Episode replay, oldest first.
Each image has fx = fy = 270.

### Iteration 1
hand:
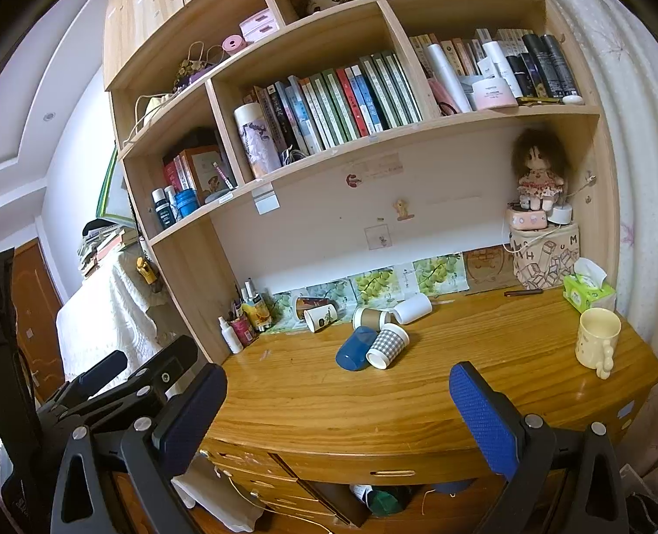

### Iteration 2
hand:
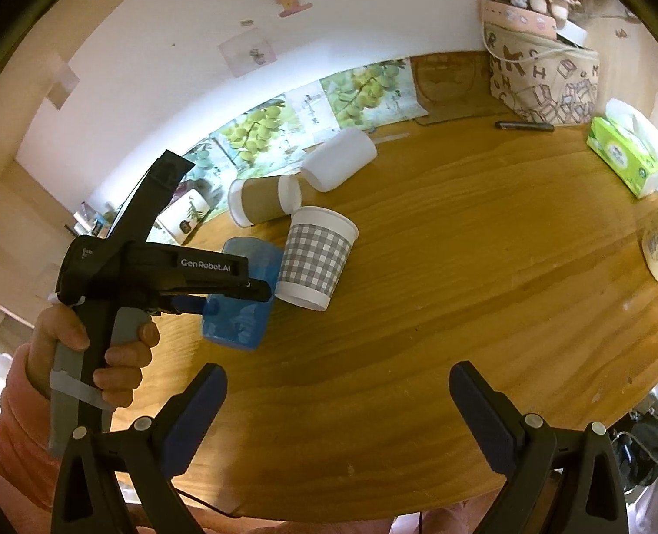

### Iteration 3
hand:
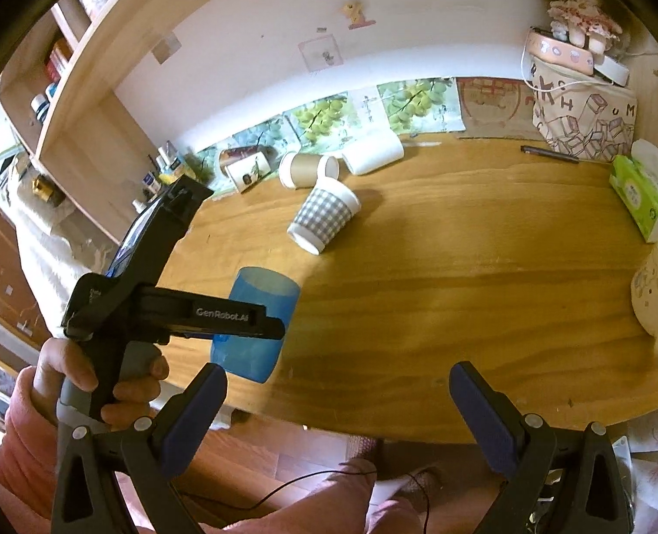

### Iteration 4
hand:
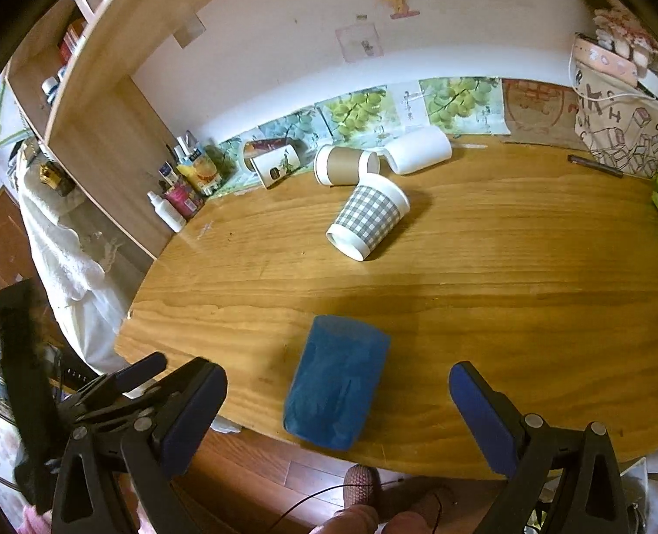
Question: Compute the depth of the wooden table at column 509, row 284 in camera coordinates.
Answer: Roughly 22.4 centimetres from the viewpoint.

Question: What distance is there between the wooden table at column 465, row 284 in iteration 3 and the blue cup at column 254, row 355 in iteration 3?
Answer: About 22.0 centimetres, straight-line.

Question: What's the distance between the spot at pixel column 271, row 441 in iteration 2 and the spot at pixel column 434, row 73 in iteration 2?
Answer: Around 58.3 centimetres, point to point.

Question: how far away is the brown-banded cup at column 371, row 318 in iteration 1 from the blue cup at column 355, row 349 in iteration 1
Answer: About 11.9 centimetres apart.

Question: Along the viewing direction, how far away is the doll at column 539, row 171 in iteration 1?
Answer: Depth: 49.8 centimetres.

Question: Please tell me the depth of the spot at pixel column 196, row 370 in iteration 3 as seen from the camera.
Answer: Estimated at 32.7 centimetres.

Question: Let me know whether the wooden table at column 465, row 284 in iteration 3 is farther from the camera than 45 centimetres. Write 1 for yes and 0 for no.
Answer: 0

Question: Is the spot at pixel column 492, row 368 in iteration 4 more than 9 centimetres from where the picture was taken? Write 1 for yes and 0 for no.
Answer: 1

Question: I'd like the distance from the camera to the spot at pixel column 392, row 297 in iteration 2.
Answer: Roughly 25.2 centimetres.

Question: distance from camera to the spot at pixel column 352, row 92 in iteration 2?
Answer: I'd say 38.9 centimetres.

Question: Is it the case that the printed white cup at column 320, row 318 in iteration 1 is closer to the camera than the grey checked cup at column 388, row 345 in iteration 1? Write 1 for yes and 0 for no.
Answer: 0

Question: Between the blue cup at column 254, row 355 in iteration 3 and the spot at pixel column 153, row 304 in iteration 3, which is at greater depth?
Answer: The blue cup at column 254, row 355 in iteration 3 is the farther one.

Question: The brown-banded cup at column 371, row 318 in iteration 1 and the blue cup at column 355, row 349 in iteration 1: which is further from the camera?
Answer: The brown-banded cup lies farther out.

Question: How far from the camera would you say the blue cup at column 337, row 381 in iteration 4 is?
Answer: 18.9 centimetres or so.

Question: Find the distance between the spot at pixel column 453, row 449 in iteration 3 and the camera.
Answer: I'd estimate 67.4 centimetres.

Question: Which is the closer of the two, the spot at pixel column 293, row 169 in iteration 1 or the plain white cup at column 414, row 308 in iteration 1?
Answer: The nearer one is the spot at pixel column 293, row 169 in iteration 1.

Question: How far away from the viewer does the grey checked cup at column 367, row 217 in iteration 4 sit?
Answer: Somewhere near 28.0 centimetres.

